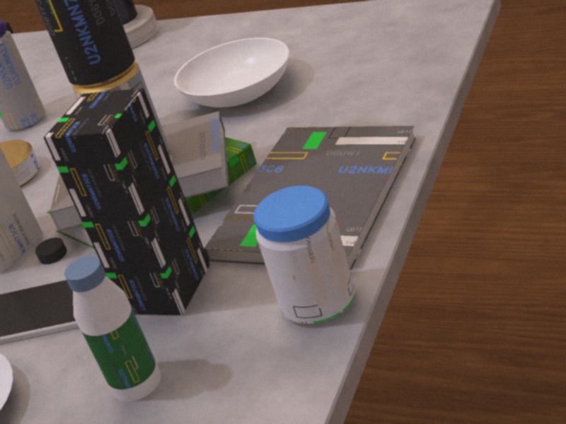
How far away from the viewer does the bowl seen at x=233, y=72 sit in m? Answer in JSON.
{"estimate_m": 1.262}
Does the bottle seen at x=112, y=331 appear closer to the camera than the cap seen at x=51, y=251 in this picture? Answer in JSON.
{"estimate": true}
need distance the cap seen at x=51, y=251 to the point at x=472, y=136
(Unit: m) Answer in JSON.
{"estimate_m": 1.774}
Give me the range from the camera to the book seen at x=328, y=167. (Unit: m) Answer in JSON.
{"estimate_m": 0.981}
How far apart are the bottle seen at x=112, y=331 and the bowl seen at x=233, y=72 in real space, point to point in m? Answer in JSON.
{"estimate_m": 0.604}
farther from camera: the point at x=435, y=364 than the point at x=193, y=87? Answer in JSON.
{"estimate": true}
